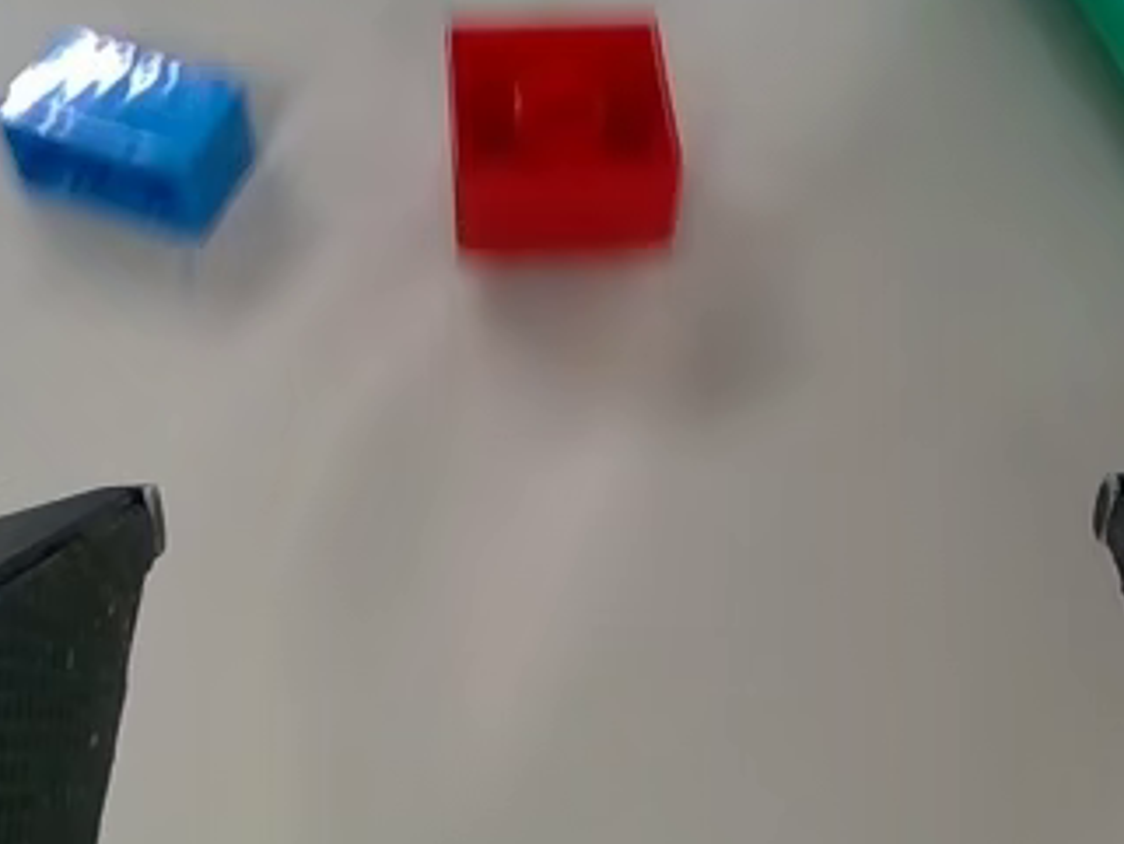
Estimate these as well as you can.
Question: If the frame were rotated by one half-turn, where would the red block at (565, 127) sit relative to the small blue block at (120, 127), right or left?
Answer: Left

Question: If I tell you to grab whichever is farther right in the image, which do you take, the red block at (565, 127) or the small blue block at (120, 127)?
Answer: The red block

